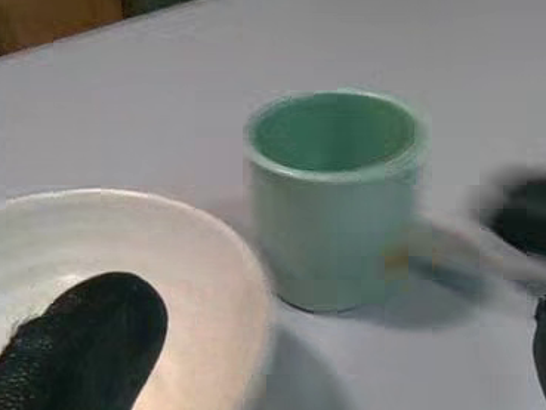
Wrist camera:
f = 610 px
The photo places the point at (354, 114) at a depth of 29.4 cm.
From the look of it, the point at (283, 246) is 26.3 cm from the camera.
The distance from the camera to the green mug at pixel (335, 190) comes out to 23.6 cm.
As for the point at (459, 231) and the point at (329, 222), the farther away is the point at (459, 231).
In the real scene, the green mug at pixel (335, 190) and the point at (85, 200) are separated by 10.1 cm, point to point.
